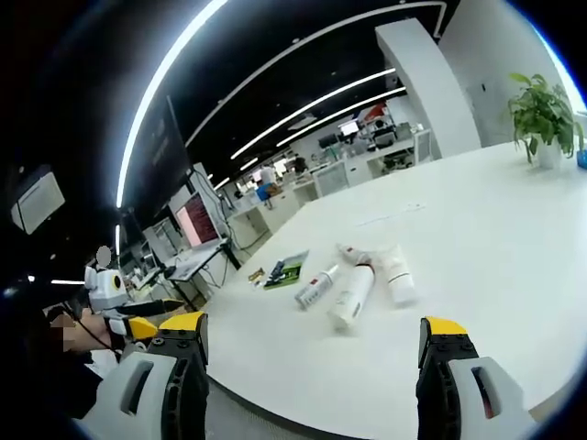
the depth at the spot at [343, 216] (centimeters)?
77.9
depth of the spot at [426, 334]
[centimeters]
7.7
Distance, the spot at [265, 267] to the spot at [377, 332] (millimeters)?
501
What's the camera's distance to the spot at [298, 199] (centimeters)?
285.3
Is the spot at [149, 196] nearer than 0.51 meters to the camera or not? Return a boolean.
False
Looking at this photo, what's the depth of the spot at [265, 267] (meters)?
0.682
